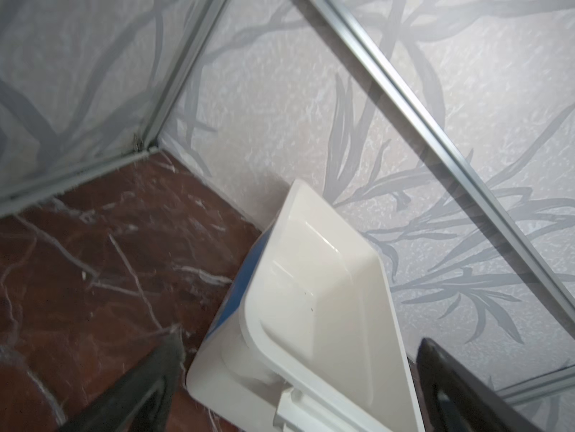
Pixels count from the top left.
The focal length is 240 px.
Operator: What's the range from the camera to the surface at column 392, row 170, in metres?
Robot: 0.51
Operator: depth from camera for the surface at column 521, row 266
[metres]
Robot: 0.56
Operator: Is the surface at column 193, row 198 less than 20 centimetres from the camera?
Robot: No
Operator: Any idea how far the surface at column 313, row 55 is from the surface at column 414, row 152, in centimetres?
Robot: 26
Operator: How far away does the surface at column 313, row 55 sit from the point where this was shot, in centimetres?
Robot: 44
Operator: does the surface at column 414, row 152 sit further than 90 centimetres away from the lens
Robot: No
